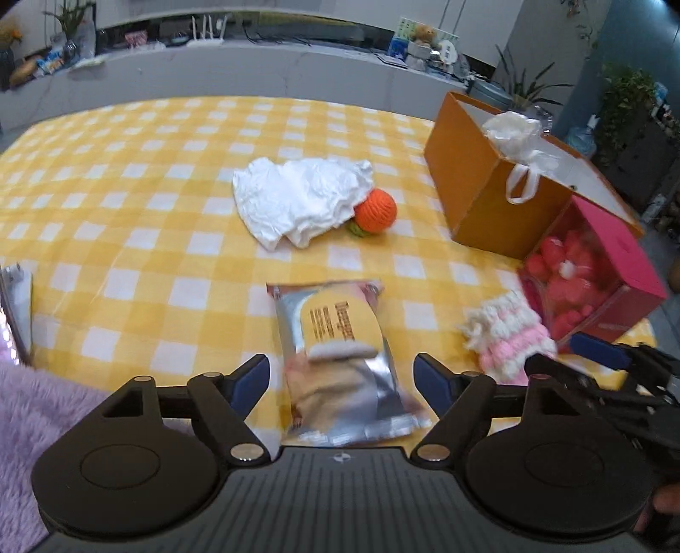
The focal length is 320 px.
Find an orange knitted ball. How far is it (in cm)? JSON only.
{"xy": [376, 214], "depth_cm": 29.2}
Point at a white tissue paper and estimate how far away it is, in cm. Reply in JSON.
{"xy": [301, 198], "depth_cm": 29.0}
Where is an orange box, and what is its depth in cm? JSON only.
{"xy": [468, 169], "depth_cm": 31.5}
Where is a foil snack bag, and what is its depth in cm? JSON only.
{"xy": [348, 396], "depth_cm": 17.9}
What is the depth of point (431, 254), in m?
0.322
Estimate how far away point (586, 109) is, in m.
1.749
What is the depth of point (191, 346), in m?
0.207
